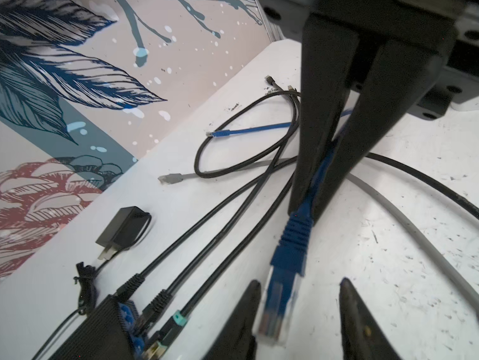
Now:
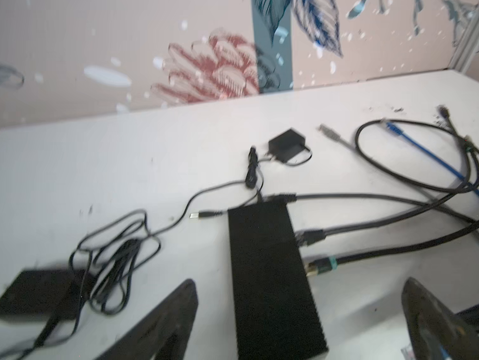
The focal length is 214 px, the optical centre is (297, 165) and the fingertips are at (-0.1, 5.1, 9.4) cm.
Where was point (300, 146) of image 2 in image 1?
[139, 217]
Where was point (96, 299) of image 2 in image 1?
out of view
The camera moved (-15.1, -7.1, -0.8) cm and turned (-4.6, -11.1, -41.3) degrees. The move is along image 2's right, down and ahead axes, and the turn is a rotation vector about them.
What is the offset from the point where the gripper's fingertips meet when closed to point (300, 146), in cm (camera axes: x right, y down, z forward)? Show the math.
Match in image 1: (139, 217)
Lens distortion: small
With the camera's turn undone = (139, 217) rotated by (4.6, 11.1, 41.3) degrees = (202, 105)
Disparity in x = 202 - 300 = -98 px
Pixels from centre = 202 - 297 = -95 px
Depth = (focal length * move right - pixels from centre * move ahead) / disparity = (214 * (-15.1) - (-95) * (-0.8)) / (-98) = (-3231.4 - 76) / (-98) = -3307.4 / (-98) = 33.7 cm
Right of the camera ~ 0.4 cm
Down from the camera ~ -2.7 cm
From the fingertips = (right, down, depth) - fingertips = (0.4, -2.7, 33.7) - (-0.1, 5.1, 9.4) = (0.5, -7.8, 24.3) cm
Between the fingers? no
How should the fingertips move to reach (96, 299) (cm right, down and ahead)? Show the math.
Match in image 1: out of view, so can't triangulate
Estimated depth ~ 18.8 cm
Right of the camera ~ -17.7 cm
Down from the camera ~ 11.0 cm
From the fingertips = (right, down, depth) - fingertips = (-17.7, 11.0, 18.8) - (-0.1, 5.1, 9.4) = (-17.6, 5.9, 9.4) cm
Between the fingers? no
